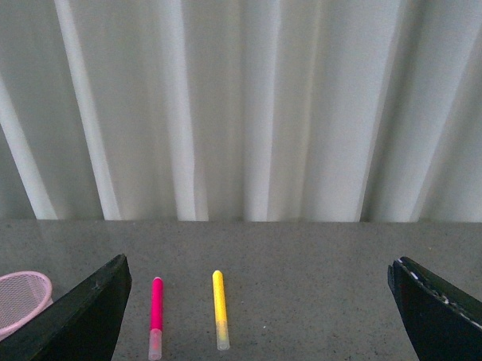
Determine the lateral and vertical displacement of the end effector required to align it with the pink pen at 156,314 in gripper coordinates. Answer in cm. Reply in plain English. To line the gripper up with the pink pen at 156,314 in its own frame, it should move 10.7 centimeters left and 28.6 centimeters down.
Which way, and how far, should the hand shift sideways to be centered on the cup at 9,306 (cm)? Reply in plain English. The left/right displacement of the cup at 9,306 relative to the tool tip is 27.8 centimeters left.
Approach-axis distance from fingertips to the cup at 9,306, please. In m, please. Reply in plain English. The fingertips would draw level with the cup at 9,306 after a forward move of 0.188 meters.
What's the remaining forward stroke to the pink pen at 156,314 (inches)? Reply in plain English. Only counting the approach direction, the pink pen at 156,314 is forward of the fingertip plane by 8.4 inches.
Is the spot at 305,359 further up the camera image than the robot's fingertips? No.
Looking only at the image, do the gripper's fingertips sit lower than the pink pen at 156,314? No.
